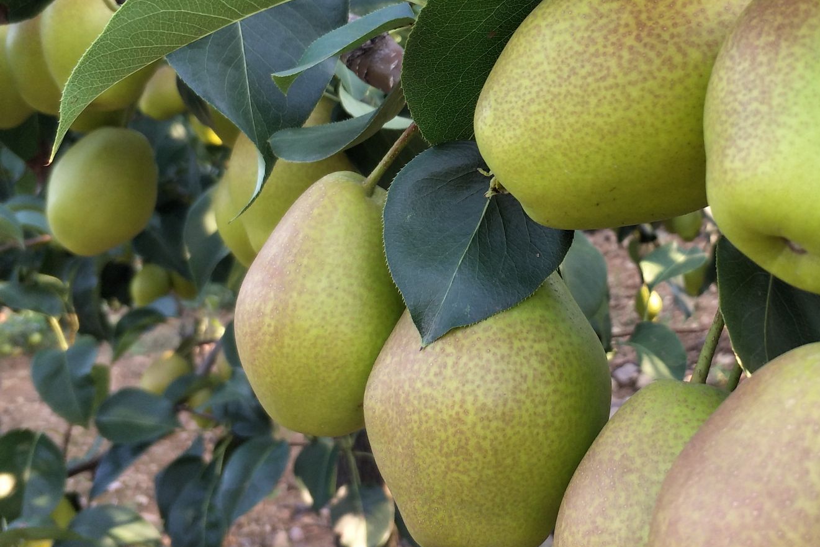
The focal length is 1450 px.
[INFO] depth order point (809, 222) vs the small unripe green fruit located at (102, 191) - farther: The small unripe green fruit located at (102, 191)
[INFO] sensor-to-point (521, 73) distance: 38.4 cm
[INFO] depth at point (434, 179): 45.8 cm
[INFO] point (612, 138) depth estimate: 36.8 cm
